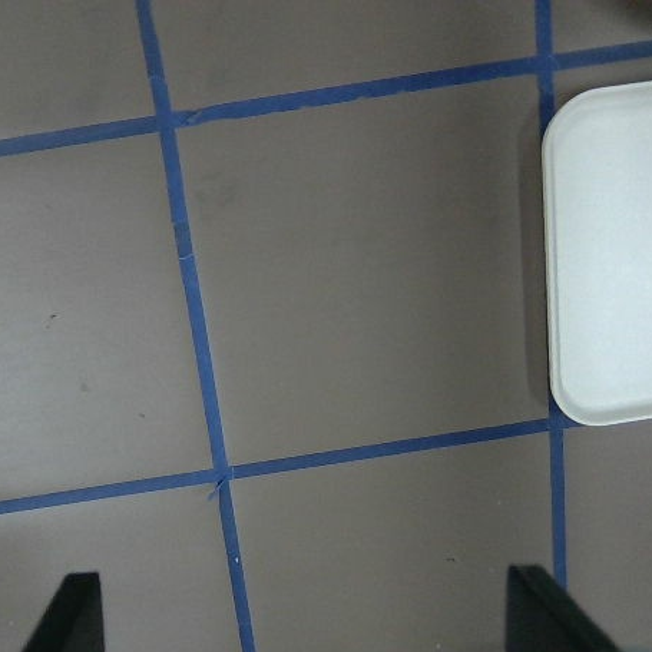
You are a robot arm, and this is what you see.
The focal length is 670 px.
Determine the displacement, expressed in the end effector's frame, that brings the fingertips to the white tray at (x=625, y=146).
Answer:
right: 227 millimetres / up: 153 millimetres / forward: 284 millimetres
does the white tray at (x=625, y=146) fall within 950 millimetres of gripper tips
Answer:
yes
